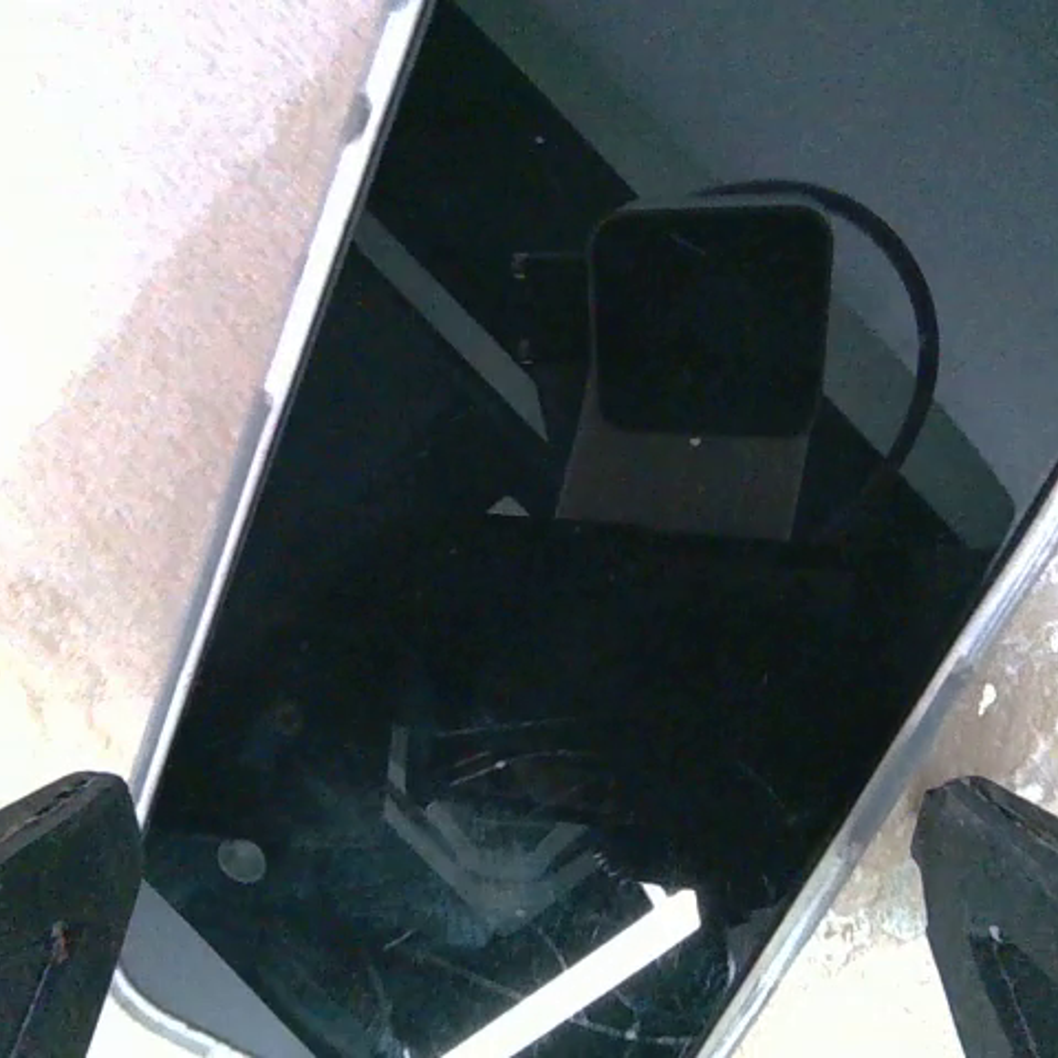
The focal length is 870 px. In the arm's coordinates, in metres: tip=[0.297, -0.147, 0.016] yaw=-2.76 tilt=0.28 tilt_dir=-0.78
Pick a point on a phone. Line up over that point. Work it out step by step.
Phone: pixel (444, 717)
Spot straight below the gripper: (533, 794)
Offset right in the image ≈ -0.011 m
Offset up in the image ≈ 0.009 m
Image right, in the arm's axes = (cos(yaw), sin(yaw)) = (cos(-2.76), sin(-2.76)) = (-0.928, -0.372)
Image up, in the arm's axes = (-sin(yaw), cos(yaw)) = (0.372, -0.928)
Move = offset right × image right + offset up × image up = -0.011 × (-0.928, -0.372) + 0.009 × (0.372, -0.928) = (0.014, -0.004) m
Target = tip + move = (0.297, -0.147) + (0.014, -0.004) = (0.311, -0.151) m
Length of the move = √(0.014² + (-0.004)²) = 0.015 m
Lined up before the move (within 0.02 m)? 0.015 < 0.02, so yes
